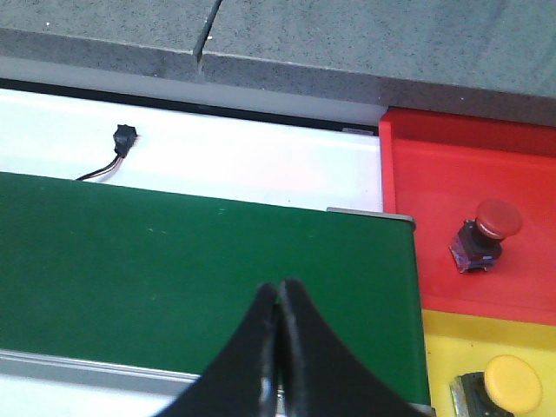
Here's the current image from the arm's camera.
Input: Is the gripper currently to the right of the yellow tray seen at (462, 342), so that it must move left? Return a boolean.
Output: false
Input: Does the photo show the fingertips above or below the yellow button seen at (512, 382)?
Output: above
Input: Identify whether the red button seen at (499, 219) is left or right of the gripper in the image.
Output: right
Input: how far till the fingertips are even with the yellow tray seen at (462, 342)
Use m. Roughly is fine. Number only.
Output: 0.22
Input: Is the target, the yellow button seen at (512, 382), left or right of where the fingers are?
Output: right
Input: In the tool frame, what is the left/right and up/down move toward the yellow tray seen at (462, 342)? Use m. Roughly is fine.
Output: 0.16 to the right, 0.18 down
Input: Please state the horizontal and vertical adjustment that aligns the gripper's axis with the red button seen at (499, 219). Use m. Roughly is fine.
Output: 0.19 to the right, 0.08 down
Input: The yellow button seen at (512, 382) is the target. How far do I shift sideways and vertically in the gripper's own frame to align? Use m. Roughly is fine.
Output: 0.15 to the right, 0.15 down
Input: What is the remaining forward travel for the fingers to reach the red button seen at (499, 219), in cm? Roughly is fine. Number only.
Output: 24
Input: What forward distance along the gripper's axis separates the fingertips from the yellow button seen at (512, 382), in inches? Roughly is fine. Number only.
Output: 5
